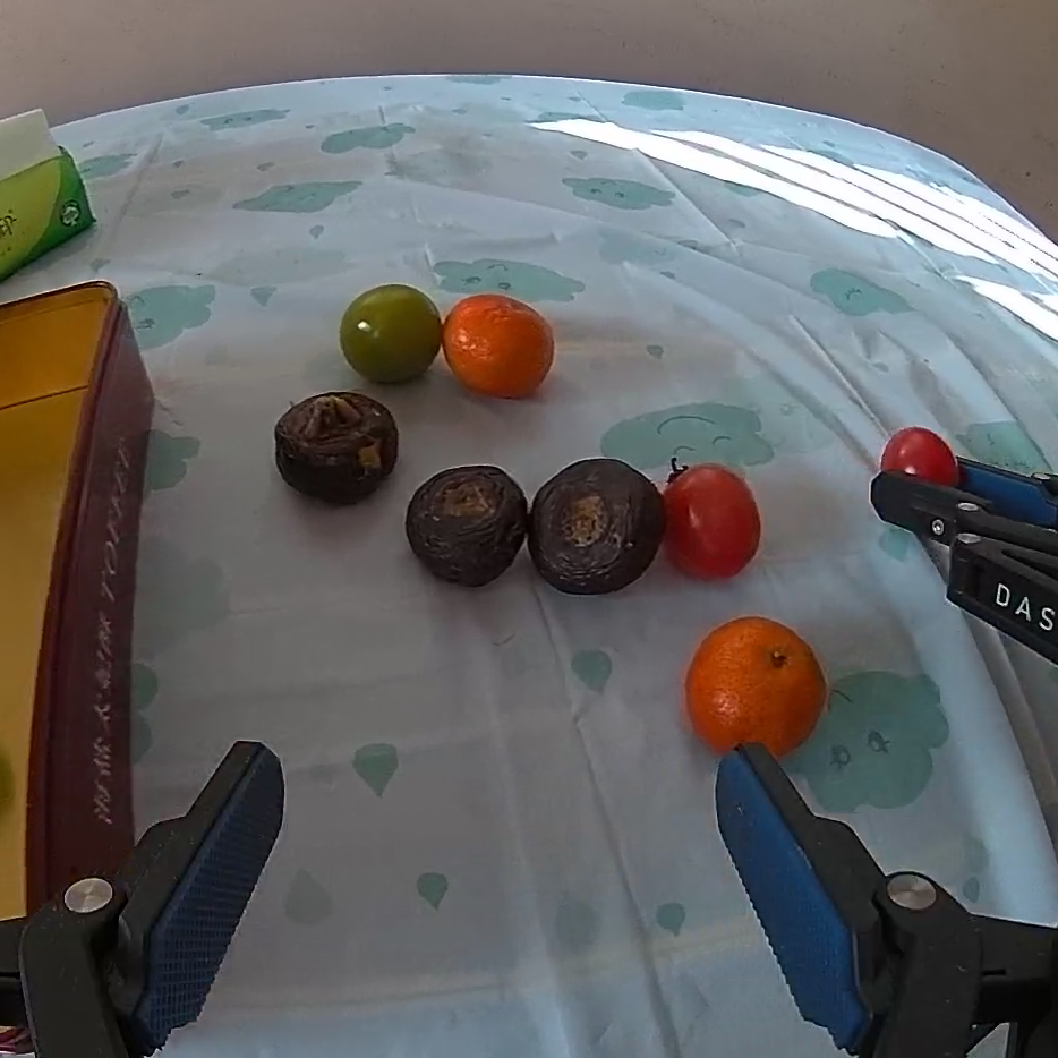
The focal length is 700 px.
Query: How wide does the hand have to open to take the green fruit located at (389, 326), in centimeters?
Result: 3.6 centimeters.
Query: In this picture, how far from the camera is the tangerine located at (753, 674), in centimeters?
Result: 16.2 centimeters.
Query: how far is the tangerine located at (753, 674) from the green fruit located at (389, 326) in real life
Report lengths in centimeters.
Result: 16.3 centimeters.
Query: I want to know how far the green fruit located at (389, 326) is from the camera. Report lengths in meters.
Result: 0.230 meters.
